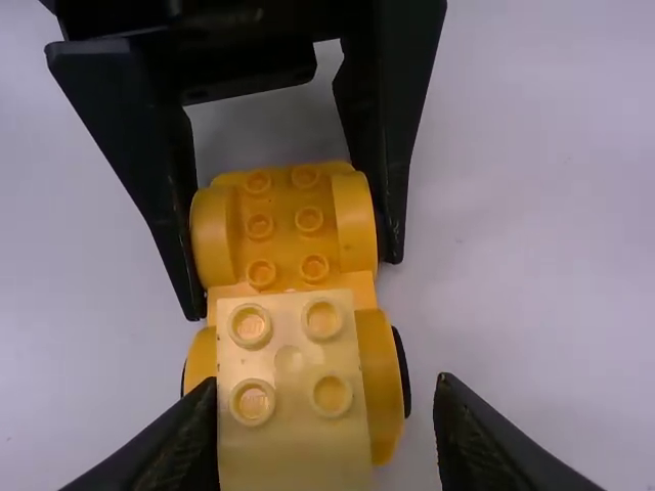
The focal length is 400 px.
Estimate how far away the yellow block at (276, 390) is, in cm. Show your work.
True size ~ 3.2 cm
Edge pixels: (218, 392), (363, 389)
Apparent size = sqrt((363 - 218)**2 + (392 - 389)**2) = 145 px
Depth = focal length * true size / apparent size = 400 * 3.2 / 145 = 8.8 cm
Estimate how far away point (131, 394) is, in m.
0.131
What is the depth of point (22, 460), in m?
0.124
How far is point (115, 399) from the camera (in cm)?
13.0
